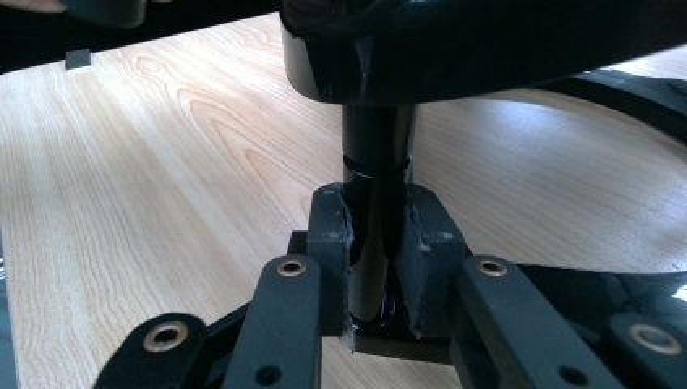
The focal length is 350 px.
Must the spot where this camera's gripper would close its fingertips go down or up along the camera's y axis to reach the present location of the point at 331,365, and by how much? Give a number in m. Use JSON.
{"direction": "down", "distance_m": 0.045}

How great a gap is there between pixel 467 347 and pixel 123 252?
15.4 centimetres

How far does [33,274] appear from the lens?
0.152 m

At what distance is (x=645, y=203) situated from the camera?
0.591 ft

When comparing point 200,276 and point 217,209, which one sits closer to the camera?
point 200,276

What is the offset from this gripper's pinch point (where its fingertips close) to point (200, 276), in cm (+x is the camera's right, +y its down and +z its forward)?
(-7.0, 2.9, 3.8)

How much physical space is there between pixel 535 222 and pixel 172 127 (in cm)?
23.1

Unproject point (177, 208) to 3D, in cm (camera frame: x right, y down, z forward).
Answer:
(-8.6, 0.7, 18.2)

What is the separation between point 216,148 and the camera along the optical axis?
0.222 metres

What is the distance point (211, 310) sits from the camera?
137 millimetres

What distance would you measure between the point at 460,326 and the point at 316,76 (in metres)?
0.058

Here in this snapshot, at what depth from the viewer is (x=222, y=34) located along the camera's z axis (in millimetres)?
383

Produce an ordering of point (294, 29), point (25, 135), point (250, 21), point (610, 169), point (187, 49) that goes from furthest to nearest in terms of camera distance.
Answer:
1. point (250, 21)
2. point (187, 49)
3. point (25, 135)
4. point (610, 169)
5. point (294, 29)

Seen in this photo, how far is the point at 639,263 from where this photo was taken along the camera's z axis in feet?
0.500

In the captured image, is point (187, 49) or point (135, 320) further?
point (187, 49)

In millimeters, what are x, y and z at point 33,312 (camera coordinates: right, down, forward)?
(-123, 47, 139)

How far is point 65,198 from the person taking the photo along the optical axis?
0.189 metres

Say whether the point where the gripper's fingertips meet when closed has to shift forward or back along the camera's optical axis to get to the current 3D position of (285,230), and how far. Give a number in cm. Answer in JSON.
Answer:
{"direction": "forward", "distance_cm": 5.6}

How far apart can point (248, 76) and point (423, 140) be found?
0.166 m

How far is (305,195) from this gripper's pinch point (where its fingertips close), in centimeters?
8.0

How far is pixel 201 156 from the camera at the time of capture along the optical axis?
215 mm

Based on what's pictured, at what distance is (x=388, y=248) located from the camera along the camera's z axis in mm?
92

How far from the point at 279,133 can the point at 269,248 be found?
3.83 inches

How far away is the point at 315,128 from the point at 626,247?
0.590 ft

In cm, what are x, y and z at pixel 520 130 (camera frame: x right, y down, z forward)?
(11.8, -4.2, 23.3)

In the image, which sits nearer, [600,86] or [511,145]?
[511,145]

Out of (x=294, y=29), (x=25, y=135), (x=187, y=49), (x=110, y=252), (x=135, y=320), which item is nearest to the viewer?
(x=294, y=29)
